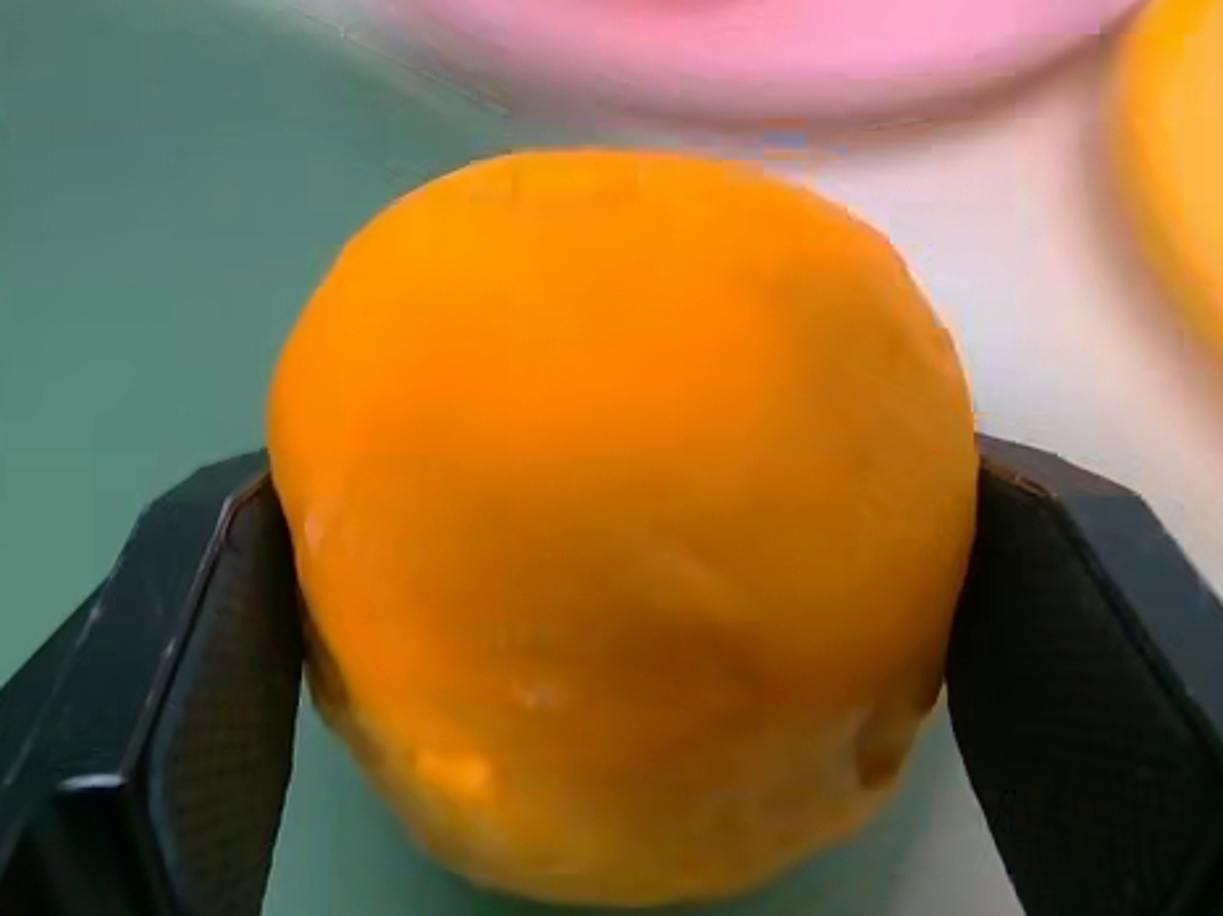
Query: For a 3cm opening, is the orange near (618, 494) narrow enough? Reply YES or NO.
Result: NO
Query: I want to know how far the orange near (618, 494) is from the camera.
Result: 6.9cm, roughly.
